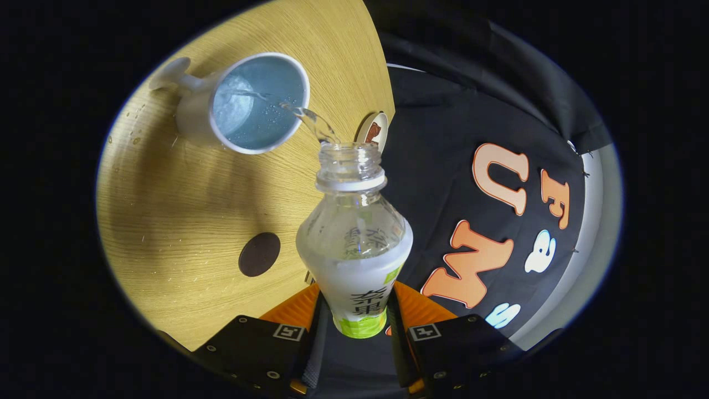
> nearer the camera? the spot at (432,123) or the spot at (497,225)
the spot at (497,225)
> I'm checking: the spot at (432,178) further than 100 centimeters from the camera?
no
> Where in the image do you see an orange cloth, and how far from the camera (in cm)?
can't see any orange cloth
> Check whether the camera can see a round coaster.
yes
